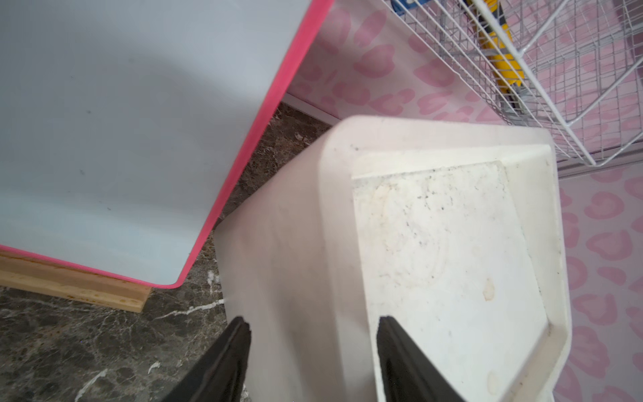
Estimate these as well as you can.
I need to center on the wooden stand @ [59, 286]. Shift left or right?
left
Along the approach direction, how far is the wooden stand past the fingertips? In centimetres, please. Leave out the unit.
7.4
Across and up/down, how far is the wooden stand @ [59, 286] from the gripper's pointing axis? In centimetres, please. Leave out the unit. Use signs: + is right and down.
-21.3, 5.7
